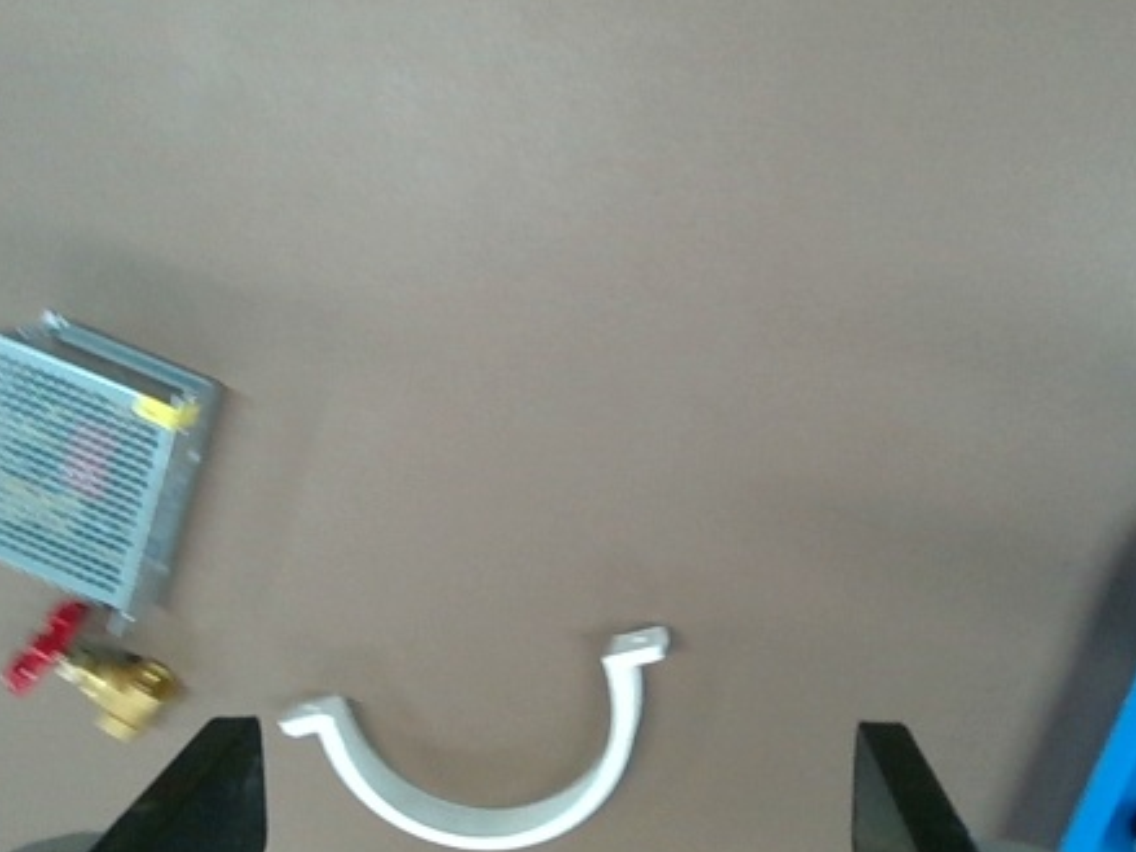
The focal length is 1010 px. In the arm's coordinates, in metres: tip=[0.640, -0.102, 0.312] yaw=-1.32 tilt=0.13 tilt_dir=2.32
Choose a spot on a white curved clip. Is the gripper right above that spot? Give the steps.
White curved clip: at (448, 824)
Where the gripper would land: (676, 428)
Offset right in the picture ≈ -0.119 m
Offset up in the picture ≈ -0.205 m
Picture right, in the arm's axes = (cos(yaw), sin(yaw)) = (cos(-1.32), sin(-1.32)) = (0.248, -0.969)
Picture up, in the arm's axes = (-sin(yaw), cos(yaw)) = (0.969, 0.248)
Move = offset right * picture right + offset up * picture up = -0.119 * (0.248, -0.969) + (-0.205) * (0.969, 0.248) = (-0.228, 0.064) m
Goal = tip + move = (0.640, -0.102) + (-0.228, 0.064) = (0.412, -0.038) m
Distance to move = sqrt((-0.228)^2 + 0.064^2) = 0.237 m
Lined up (within 0.02 m)? 0.237 >= 0.02, so no
